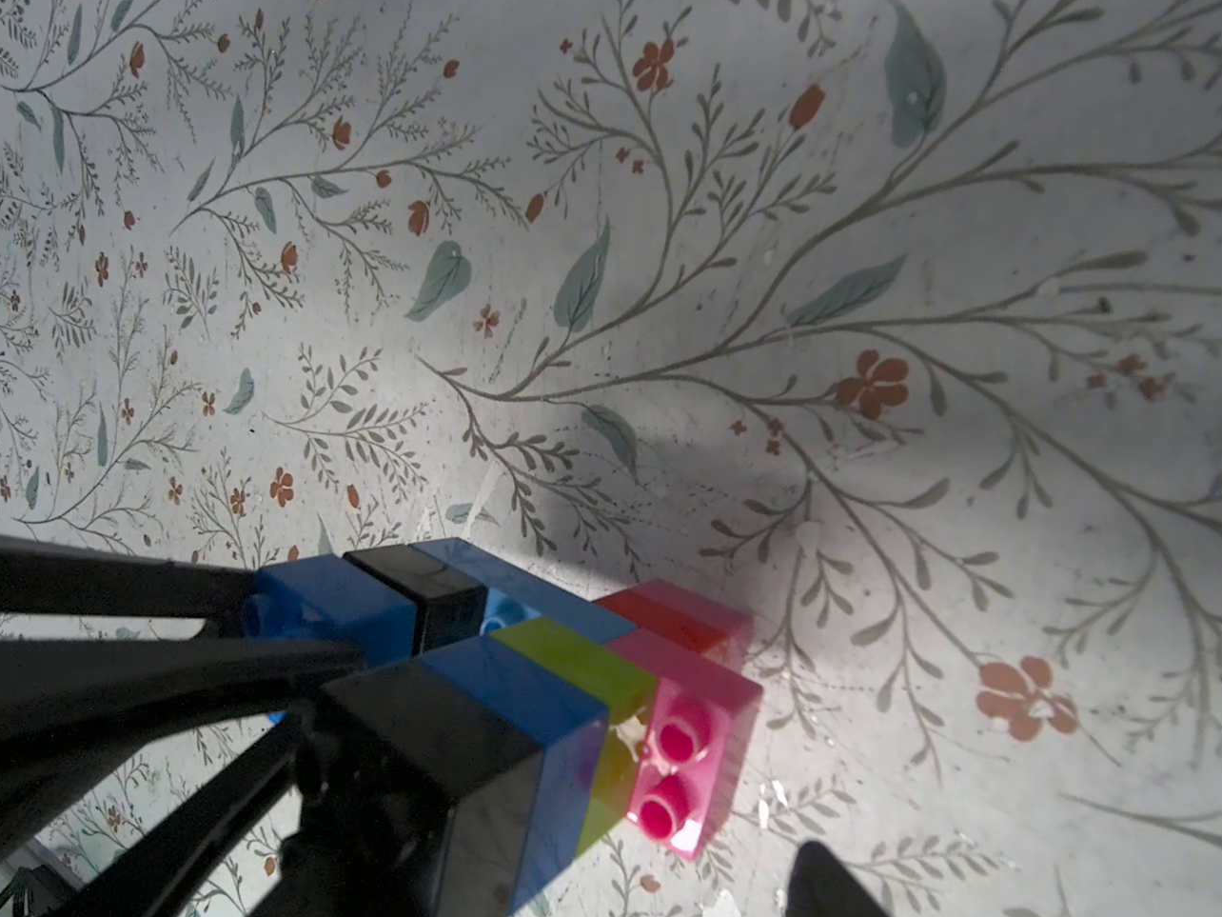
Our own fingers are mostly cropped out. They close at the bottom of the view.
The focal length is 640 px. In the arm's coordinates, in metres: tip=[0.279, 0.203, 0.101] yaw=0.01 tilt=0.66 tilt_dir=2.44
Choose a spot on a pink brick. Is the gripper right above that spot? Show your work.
Pink brick: pixel (690, 740)
Going straight down, the gripper lands at: (673, 780)
Offset right in the image ≈ 0.004 m
Offset up in the image ≈ 0.008 m
Image right, in the arm's axes = (cos(yaw), sin(yaw)) = (cos(0.01), sin(0.01)) = (1.000, 0.010)
Image up, in the arm's axes = (-sin(yaw), cos(yaw)) = (-0.010, 1.000)
Move = offset right × image right + offset up × image up = 0.004 × (1.000, 0.010) + 0.008 × (-0.010, 1.000) = (0.004, 0.008) m
Goal = tip + move = (0.279, 0.203) + (0.004, 0.008) = (0.283, 0.211) m
Length of the move = √(0.004² + 0.008²) = 0.009 m
Lined up (within 0.02 m)? 0.009 < 0.02, so yes
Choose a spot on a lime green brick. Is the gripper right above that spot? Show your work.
Lime green brick: pixel (581, 663)
Going straight down, the gripper lands at: (673, 780)
Offset right in the image ≈ -0.015 m
Offset up in the image ≈ 0.022 m
Image right, in the arm's axes = (cos(yaw), sin(yaw)) = (cos(0.01), sin(0.01)) = (1.000, 0.010)
Image up, in the arm's axes = (-sin(yaw), cos(yaw)) = (-0.010, 1.000)
Move = offset right × image right + offset up × image up = -0.015 × (1.000, 0.010) + 0.022 × (-0.010, 1.000) = (-0.015, 0.022) m
Goal = tip + move = (0.279, 0.203) + (-0.015, 0.022) = (0.264, 0.225) m
Length of the move = √((-0.015)² + 0.022²) = 0.027 m
Lined up (within 0.02 m)? 0.027 ≥ 0.02, so no
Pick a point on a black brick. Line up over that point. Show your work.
Black brick: pixel (434, 740)
Going straight down, the gripper lands at: (673, 780)
Offset right in the image ≈ -0.014 m
Offset up in the image ≈ 0.021 m
Image right, in the arm's axes = (cos(yaw), sin(yaw)) = (cos(0.01), sin(0.01)) = (1.000, 0.010)
Image up, in the arm's axes = (-sin(yaw), cos(yaw)) = (-0.010, 1.000)
Move = offset right × image right + offset up × image up = -0.014 × (1.000, 0.010) + 0.021 × (-0.010, 1.000) = (-0.014, 0.021) m
Goal = tip + move = (0.279, 0.203) + (-0.014, 0.021) = (0.265, 0.224) m
Length of the move = √((-0.014)² + 0.021²) = 0.025 m
Lined up already (within 0.02 m)? 0.025 ≥ 0.02, so no
